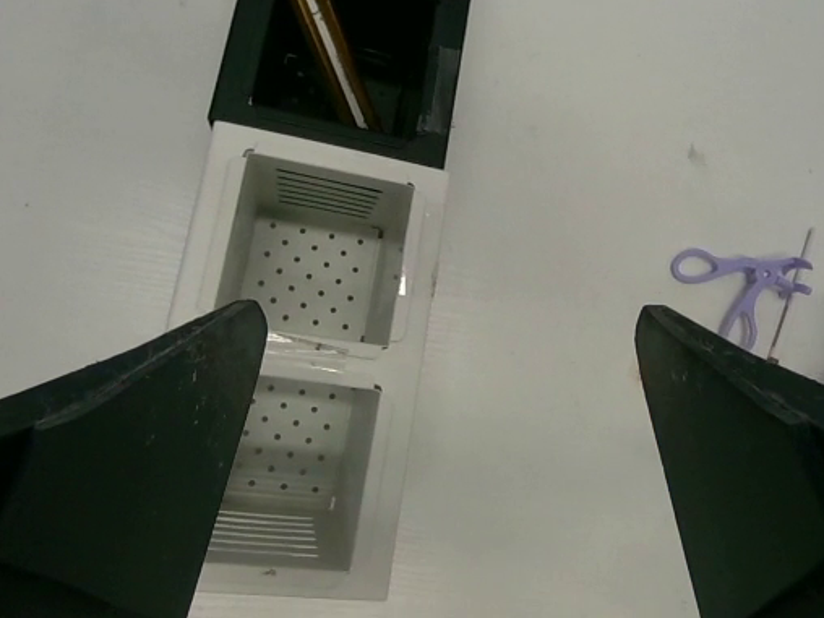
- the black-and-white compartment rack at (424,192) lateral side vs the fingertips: Left
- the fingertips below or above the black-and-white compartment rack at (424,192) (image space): Below
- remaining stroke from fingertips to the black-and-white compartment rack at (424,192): 12 centimetres
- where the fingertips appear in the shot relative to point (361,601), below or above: Above
